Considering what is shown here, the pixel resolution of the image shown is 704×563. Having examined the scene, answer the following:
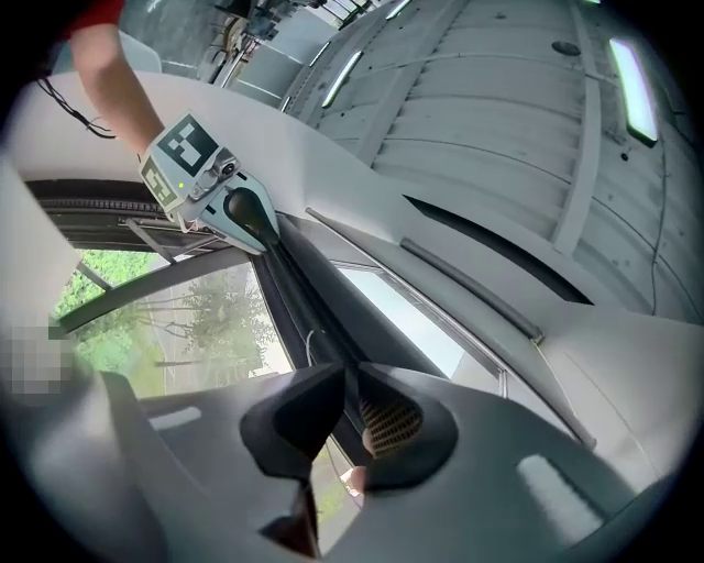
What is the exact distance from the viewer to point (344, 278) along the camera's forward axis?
0.734 ft

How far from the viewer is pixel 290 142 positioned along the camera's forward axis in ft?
1.067

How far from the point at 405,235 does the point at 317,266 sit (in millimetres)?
723

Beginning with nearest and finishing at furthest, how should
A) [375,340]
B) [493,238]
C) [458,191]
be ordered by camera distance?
[375,340] → [493,238] → [458,191]

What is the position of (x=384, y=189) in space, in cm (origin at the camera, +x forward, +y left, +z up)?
(57.8, -13.3, 34.6)

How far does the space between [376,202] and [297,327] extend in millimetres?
572

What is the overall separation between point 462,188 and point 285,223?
1209 millimetres

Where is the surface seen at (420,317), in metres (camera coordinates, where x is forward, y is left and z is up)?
(0.700, -0.317, -0.159)

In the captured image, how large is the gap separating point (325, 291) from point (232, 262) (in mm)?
319

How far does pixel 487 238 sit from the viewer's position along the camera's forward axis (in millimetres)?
720

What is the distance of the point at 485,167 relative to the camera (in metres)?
0.810

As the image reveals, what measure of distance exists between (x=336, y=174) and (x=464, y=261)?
654 mm

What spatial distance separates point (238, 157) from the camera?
283 millimetres

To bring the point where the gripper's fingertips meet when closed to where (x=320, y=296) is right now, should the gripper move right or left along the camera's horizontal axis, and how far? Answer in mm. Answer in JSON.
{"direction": "left", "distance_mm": 28}

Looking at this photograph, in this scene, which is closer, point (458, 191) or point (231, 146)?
point (231, 146)

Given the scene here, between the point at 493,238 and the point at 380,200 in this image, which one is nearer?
the point at 380,200

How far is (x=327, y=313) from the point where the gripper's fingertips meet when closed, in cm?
8.4

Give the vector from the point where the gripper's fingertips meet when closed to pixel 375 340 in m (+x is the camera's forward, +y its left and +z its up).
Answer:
(0.048, -0.032, -0.004)

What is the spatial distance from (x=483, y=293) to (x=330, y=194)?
70.4 centimetres

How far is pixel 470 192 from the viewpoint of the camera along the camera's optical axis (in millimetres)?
907

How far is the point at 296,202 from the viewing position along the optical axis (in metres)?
0.433

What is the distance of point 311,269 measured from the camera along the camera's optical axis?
0.769 ft

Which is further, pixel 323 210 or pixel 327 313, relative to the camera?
pixel 323 210

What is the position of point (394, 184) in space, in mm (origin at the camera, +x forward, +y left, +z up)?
(1101, -329, 710)

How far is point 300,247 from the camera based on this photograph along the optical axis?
10.89 inches

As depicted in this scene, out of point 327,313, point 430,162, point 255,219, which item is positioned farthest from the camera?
point 430,162
